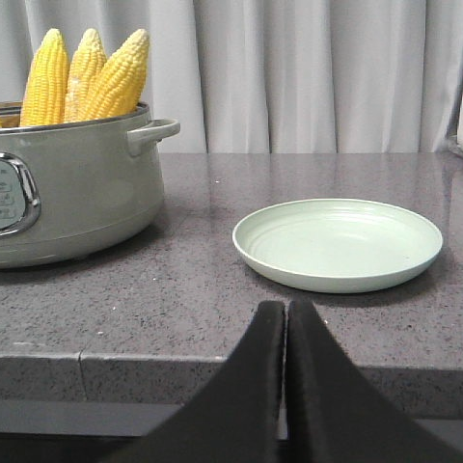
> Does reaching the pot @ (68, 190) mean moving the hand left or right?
left
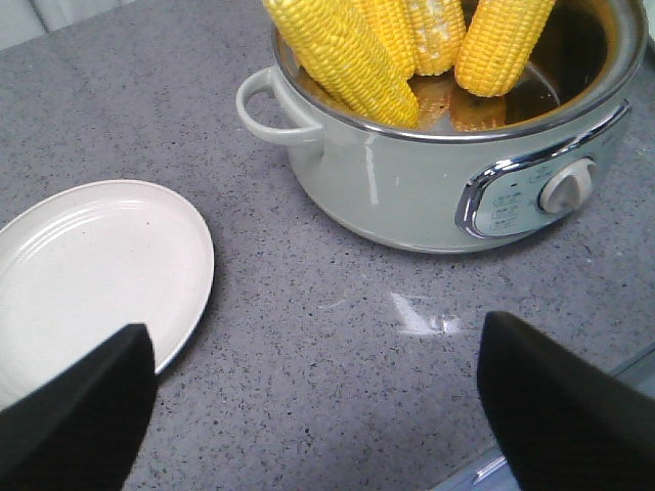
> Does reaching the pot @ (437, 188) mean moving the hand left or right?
right
